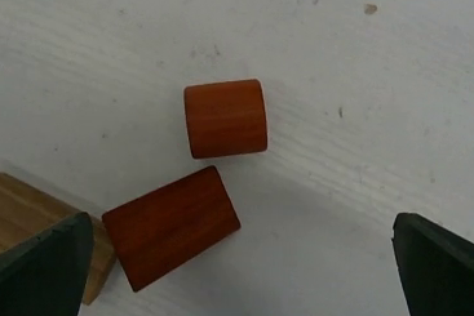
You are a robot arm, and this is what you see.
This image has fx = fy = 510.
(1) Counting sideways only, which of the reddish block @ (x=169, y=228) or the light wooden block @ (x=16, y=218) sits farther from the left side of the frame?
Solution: the reddish block
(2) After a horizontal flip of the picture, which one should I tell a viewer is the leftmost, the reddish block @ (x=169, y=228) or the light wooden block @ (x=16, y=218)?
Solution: the reddish block
